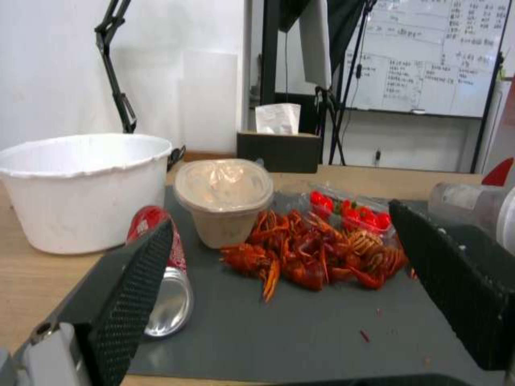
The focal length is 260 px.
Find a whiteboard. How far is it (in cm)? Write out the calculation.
Pixel: (428, 59)
Edge pixels: (359, 48), (496, 59)
Size in the image = √((496 − 359)² + (59 − 48)²) = 137 px
Actual size ≈ 131.0 cm
Distance = focal length × actual size ÷ size in the image = 260 × 131.0 ÷ 137 = 248.6 cm
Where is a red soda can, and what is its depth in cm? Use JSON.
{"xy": [173, 303], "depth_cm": 23.7}
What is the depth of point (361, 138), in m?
2.757
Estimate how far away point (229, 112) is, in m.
0.749
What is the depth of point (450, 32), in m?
2.340
